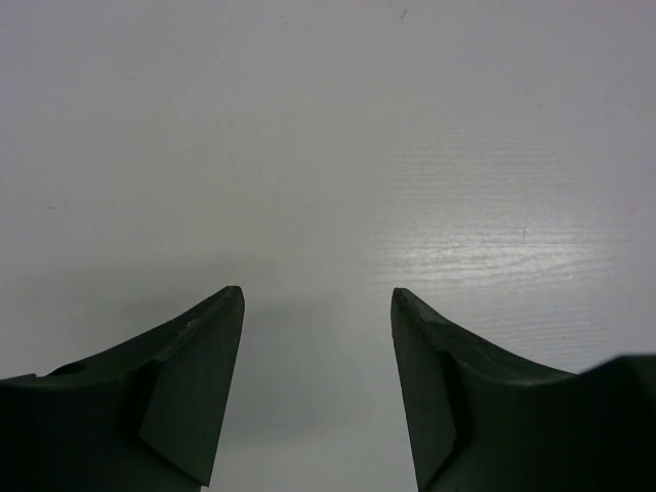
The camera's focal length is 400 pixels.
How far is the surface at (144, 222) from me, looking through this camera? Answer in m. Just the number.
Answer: 0.242
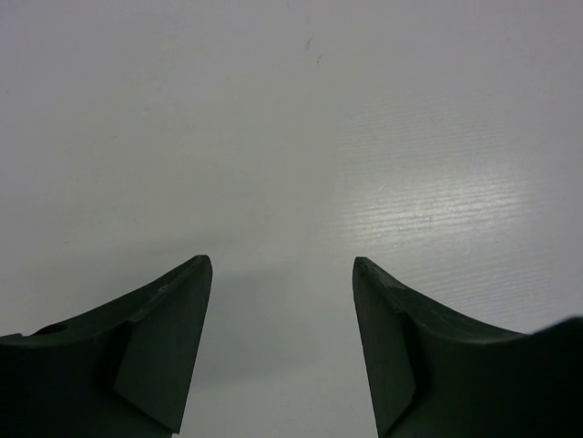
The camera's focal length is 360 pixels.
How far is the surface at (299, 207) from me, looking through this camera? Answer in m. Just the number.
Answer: 0.278
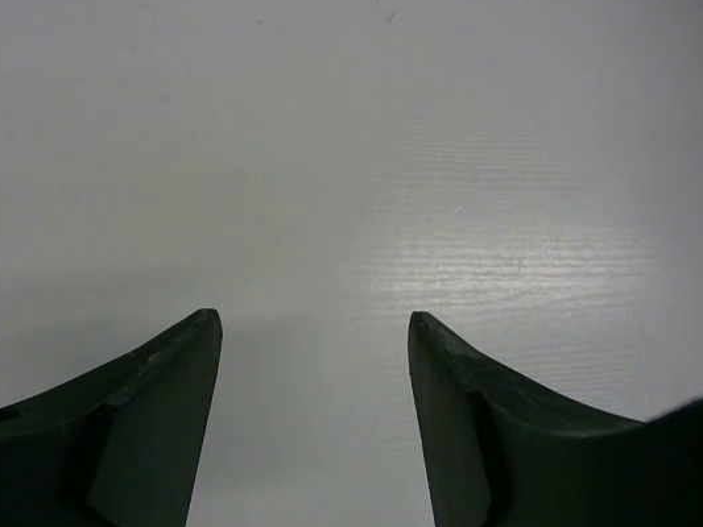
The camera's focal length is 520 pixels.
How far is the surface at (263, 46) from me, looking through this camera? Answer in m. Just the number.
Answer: 0.282
